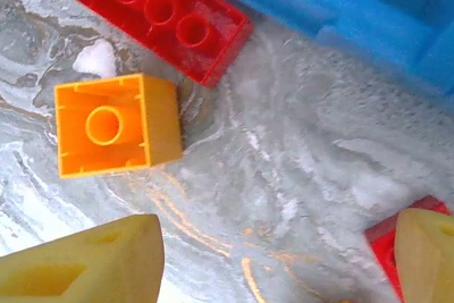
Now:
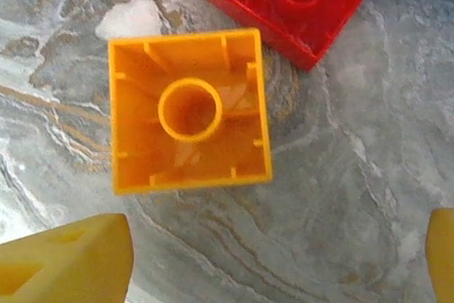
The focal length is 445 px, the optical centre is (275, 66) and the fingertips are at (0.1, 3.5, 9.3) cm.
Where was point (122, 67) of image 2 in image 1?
[62, 102]
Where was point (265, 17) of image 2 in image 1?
[168, 56]
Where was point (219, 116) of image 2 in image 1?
[121, 128]
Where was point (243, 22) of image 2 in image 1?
[163, 56]
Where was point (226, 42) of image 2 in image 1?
[123, 82]
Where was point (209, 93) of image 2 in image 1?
[115, 114]
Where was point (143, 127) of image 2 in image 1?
[78, 137]
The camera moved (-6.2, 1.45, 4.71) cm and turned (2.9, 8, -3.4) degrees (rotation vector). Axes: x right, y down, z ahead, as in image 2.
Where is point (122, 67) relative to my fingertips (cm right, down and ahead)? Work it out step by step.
In image 1: (62, 102)
Lens distortion: small
Corrected for the turn = (62, 102) rotated by (-2.9, -8, 3.4) degrees = (-24, 113)
Parallax in x = -24 - 122 = -146 px
Pixels from centre = -24 - 275 = -299 px
Depth = (focal length * move right - pixels from centre * move ahead) / parallax = (445 * (-6.2) - (-299) * 4.71) / (-146) = (-2759 - (-1408.29)) / (-146) = -1350.71 / (-146) = 9.3 cm
Right of the camera = (x - centre x) * depth / focal length = (122 - 275) * 9.3 / 445 = -3.2 cm
Down from the camera = (y - centre y) * depth / focal length = (67 - 66) * 9.3 / 445 = 0.0 cm
From the fingertips = (right, down, depth) - fingertips = (-3.2, 0.0, 9.3) - (0.1, 3.5, 9.3) = (-3.3, -3.5, 0.0) cm
Would the fingertips close on that exact spot? no
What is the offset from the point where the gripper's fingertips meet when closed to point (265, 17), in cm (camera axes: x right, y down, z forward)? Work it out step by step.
In image 1: (168, 56)
Lens distortion: small
Corrected for the turn = (168, 56) rotated by (-2.9, -8, 3.4) degrees = (100, 70)
Parallax in x = 100 - 265 = -165 px
Pixels from centre = 100 - 275 = -175 px
Depth = (focal length * move right - pixels from centre * move ahead) / parallax = (445 * (-6.2) - (-175) * 4.71) / (-165) = (-2759 - (-824.25)) / (-165) = -1934.75 / (-165) = 11.7 cm
Right of the camera = (x - centre x) * depth / focal length = (265 - 275) * 11.7 / 445 = -0.3 cm
Down from the camera = (y - centre y) * depth / focal length = (17 - 66) * 11.7 / 445 = -1.3 cm
From the fingertips = (right, down, depth) - fingertips = (-0.3, -1.3, 11.7) - (0.1, 3.5, 9.3) = (-0.4, -4.8, 2.4) cm
Would the fingertips close on that exact spot? no
